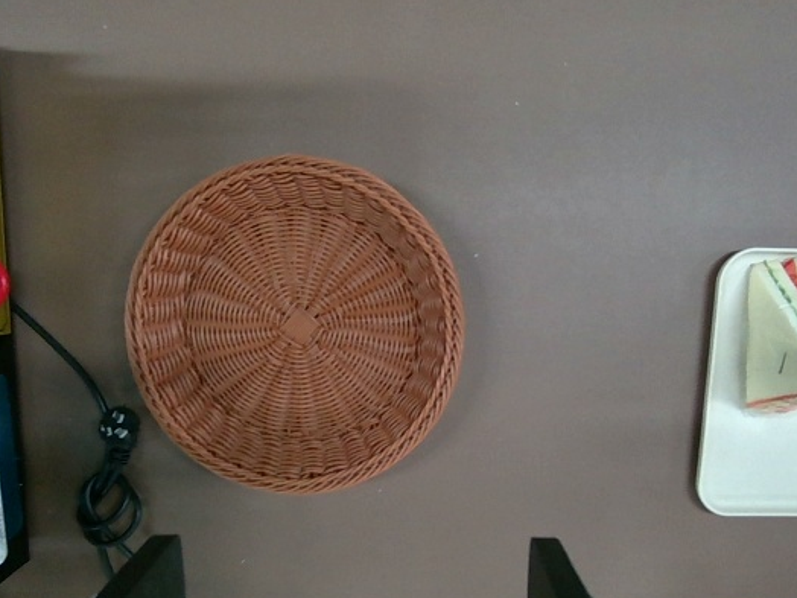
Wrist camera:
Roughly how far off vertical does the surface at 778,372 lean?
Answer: 8 deg
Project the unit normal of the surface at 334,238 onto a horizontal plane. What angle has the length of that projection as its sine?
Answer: 2 deg
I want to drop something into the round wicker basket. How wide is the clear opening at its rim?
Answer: 11 inches
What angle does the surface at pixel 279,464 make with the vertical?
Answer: 36 deg
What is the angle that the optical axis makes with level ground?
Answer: 87 deg
